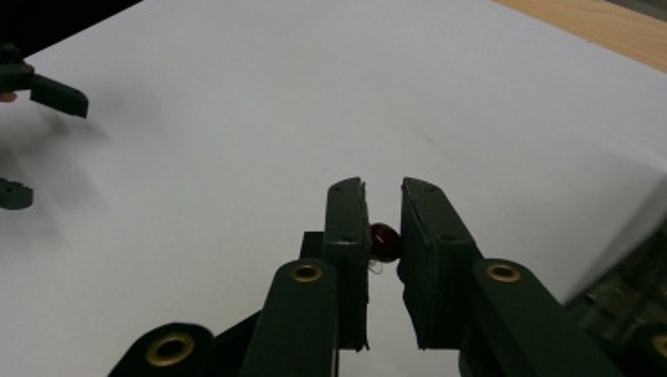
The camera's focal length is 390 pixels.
Question: What is the Euclidean distance between the dark-red bead located at <382, 237> and the spot at pixel <473, 293> in meters?
Answer: 0.027 m

Question: What is the Euclidean distance between the spot at pixel <655, 239> and the spot at pixel <574, 31> in meters?
Answer: 0.228 m

Question: What is the Euclidean distance between the spot at pixel <27, 225> and the spot at pixel <639, 131> in meters?
Answer: 0.453 m

